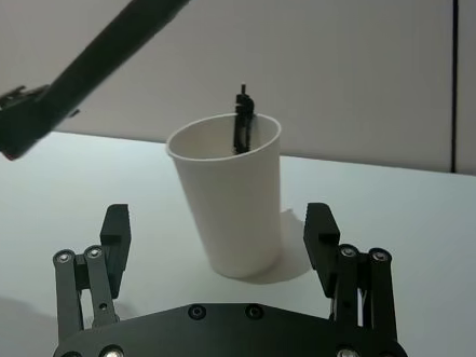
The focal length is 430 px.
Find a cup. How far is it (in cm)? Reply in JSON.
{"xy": [231, 203], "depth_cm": 29.9}
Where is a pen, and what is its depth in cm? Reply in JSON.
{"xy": [130, 24], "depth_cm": 15.4}
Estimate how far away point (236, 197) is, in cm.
29.7
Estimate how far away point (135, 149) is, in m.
0.637
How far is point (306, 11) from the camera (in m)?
0.439
